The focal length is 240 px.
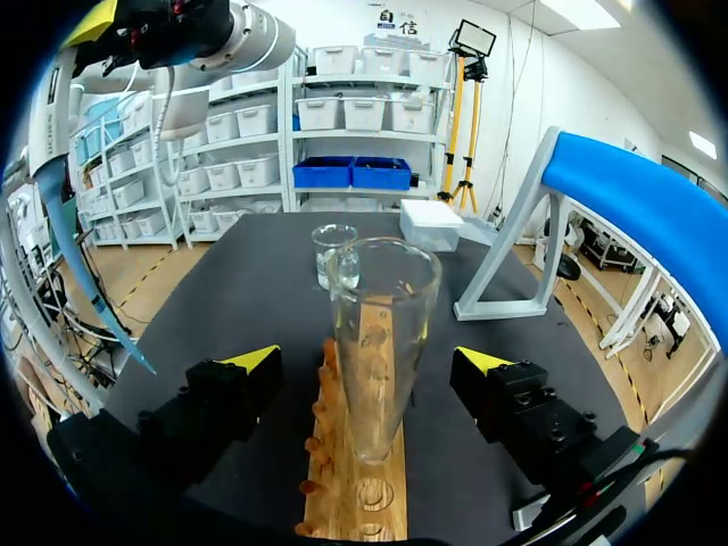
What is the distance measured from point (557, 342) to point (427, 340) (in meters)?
0.210

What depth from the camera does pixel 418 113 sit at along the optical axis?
134.5 cm

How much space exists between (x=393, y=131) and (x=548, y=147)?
148.9cm

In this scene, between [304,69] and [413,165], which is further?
[413,165]

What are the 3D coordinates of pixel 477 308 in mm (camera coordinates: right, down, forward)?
(152, 61, 311)

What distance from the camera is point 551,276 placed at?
0.273 m

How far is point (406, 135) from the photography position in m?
1.458

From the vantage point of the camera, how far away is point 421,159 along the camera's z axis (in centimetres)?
205.7

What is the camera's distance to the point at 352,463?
0.465 ft

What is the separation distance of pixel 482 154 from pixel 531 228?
109.6cm

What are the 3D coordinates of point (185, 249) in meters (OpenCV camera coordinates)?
(-1.840, -0.160, 1.900)

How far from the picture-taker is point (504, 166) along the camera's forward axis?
6.599 feet

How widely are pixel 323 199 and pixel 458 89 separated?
1414 mm

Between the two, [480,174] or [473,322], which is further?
[480,174]

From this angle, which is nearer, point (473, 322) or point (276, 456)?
point (276, 456)

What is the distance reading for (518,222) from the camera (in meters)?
0.232

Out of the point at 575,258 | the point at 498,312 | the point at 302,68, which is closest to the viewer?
the point at 498,312

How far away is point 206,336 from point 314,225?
1.185 feet

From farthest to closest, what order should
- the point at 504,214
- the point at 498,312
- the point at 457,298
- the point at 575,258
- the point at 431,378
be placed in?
the point at 504,214 → the point at 575,258 → the point at 457,298 → the point at 498,312 → the point at 431,378

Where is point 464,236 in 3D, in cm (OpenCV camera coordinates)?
(20.0, -6.2, 47.2)

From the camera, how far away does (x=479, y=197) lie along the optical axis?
223.1 cm

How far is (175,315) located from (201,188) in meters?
1.989

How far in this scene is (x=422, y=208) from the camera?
0.488 meters
